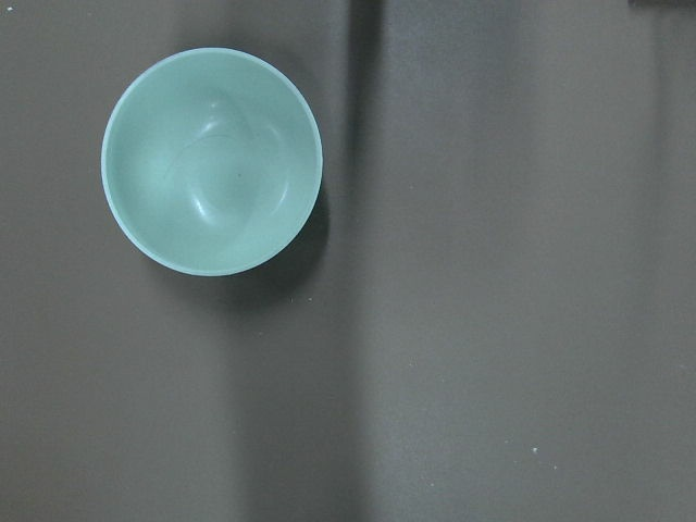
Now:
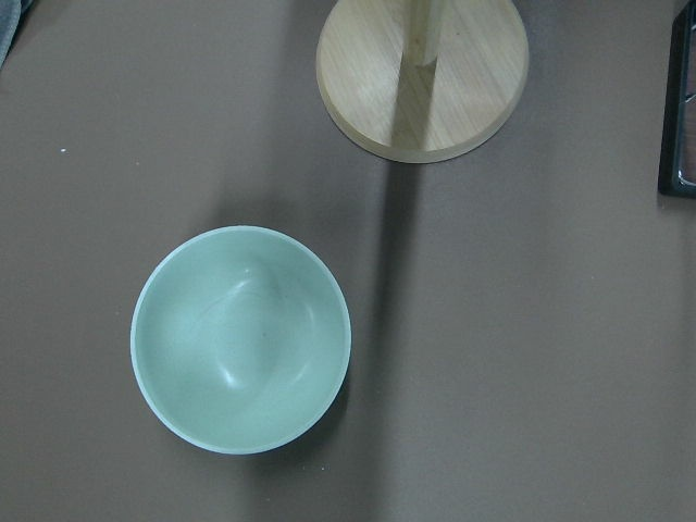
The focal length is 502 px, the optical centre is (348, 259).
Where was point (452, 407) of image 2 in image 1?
[430, 227]
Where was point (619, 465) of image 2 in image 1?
[594, 266]
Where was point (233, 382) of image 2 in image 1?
[214, 223]
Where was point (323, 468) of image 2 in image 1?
[310, 297]
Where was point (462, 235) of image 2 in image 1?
[430, 54]
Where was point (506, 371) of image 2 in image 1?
[481, 187]
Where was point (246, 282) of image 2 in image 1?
[215, 123]
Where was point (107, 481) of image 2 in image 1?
[105, 331]
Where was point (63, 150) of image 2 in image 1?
[10, 9]
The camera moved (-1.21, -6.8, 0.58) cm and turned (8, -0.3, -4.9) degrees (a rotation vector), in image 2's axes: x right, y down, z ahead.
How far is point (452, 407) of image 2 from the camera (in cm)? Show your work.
Match in image 1: (430, 227)
Lens distortion: small
Corrected for the turn = (430, 227) rotated by (-8, 0.3, 4.9) degrees = (432, 304)
Parallax in y = 304 - 407 = -103 px
Pixels from centre = 304 - 259 = 45 px
Depth = (focal length * move down - pixels from centre * move ahead) / parallax = (502 * (-6.8) - 45 * 0.58) / (-103) = (-3413.6 - 26.1) / (-103) = -3439.7 / (-103) = 33.4 cm
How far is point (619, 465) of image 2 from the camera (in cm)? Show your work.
Match in image 1: (594, 266)
Lens distortion: small
Corrected for the turn = (594, 266) rotated by (-8, 0.3, 4.9) degrees = (596, 358)
Parallax in y = 358 - 465 = -107 px
Pixels from centre = 358 - 259 = 99 px
Depth = (focal length * move down - pixels from centre * move ahead) / parallax = (502 * (-6.8) - 99 * 0.58) / (-107) = (-3413.6 - 57.42) / (-107) = -3471.02 / (-107) = 32.4 cm
